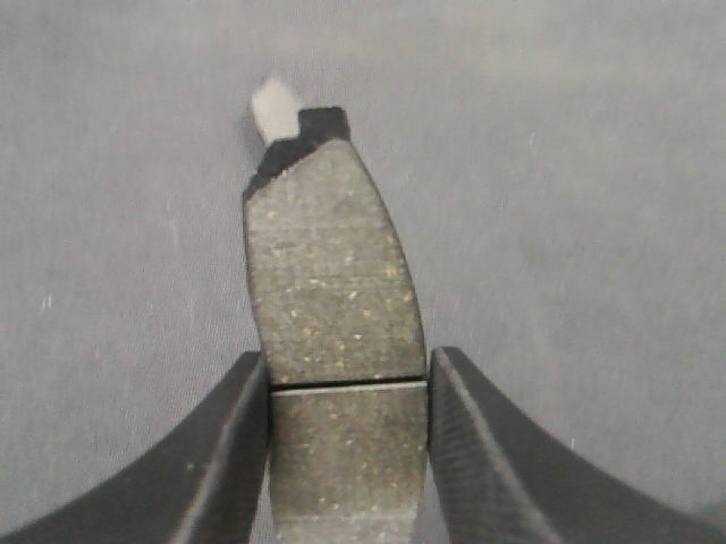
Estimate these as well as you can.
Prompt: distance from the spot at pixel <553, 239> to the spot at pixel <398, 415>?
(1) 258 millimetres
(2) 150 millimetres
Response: (1) 258 millimetres

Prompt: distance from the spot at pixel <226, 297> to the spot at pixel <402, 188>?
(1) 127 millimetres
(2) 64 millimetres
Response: (1) 127 millimetres

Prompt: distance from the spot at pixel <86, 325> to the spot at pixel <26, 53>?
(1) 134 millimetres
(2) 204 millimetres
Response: (2) 204 millimetres

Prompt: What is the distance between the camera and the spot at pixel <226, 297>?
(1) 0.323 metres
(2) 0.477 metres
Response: (1) 0.323 metres

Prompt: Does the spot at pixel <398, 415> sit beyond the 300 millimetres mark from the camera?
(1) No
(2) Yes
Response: (1) No

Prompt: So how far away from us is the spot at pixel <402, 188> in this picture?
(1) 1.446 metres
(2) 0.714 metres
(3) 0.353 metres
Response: (3) 0.353 metres

